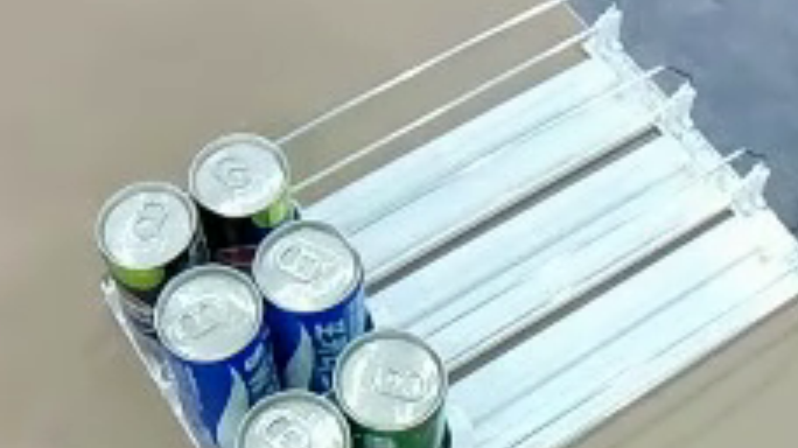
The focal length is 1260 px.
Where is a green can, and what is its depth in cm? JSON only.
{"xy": [292, 446], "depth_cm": 55.7}
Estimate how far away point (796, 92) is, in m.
1.949
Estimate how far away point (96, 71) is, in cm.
81.7
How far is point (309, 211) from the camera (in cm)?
77.0
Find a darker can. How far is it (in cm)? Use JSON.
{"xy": [239, 180], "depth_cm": 63.6}
